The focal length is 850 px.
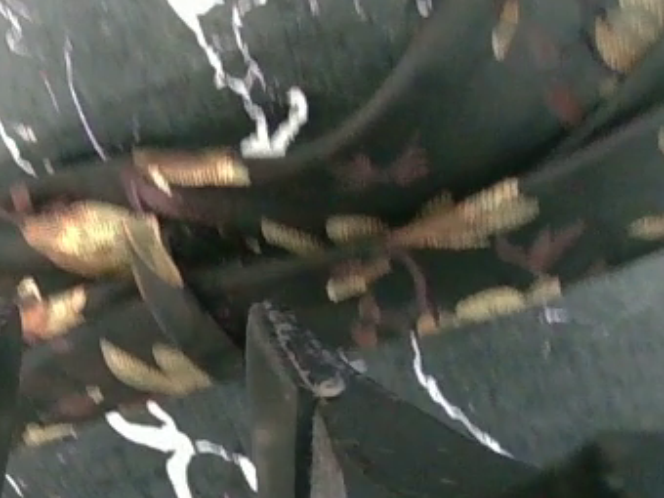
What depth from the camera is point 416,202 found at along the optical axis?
0.572 ft

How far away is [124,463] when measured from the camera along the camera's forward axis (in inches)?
8.46

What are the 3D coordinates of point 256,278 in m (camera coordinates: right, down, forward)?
(-0.017, 0.006, 0.183)

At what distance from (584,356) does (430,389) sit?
1.27 inches

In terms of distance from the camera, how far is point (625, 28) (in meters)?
0.16

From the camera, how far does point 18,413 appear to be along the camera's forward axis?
0.21m

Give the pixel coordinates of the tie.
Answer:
[438, 221]

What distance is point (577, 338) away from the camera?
0.19 meters

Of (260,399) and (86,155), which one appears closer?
(260,399)

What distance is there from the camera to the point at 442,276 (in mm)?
181

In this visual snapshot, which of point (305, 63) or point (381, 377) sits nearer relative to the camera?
point (305, 63)

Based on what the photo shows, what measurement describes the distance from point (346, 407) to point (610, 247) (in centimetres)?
9.6

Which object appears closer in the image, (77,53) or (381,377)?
(77,53)

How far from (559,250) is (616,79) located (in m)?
0.03

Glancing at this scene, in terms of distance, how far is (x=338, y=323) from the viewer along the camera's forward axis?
0.616 ft

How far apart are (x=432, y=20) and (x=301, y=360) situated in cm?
7.6

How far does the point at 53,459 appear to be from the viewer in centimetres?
21.8

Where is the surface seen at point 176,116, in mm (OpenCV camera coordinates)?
(-33, -28, 173)
